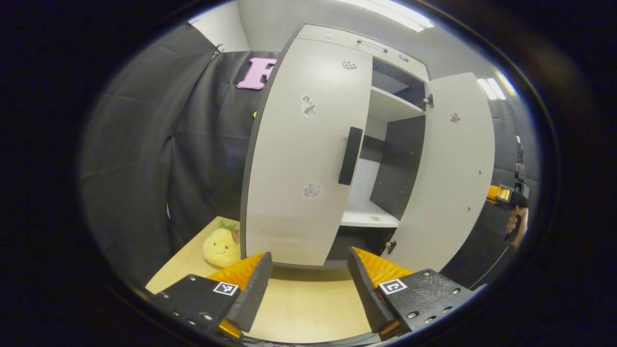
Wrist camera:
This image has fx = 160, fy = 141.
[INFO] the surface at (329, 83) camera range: 13.5 inches
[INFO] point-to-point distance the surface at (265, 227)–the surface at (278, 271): 12.9 inches
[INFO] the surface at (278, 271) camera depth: 21.1 inches
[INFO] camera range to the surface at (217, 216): 35.1 inches
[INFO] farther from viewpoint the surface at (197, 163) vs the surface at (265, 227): The surface at (197, 163)
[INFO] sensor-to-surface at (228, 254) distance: 17.4 inches
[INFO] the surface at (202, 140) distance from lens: 31.1 inches
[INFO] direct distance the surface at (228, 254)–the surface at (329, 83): 28.0 inches
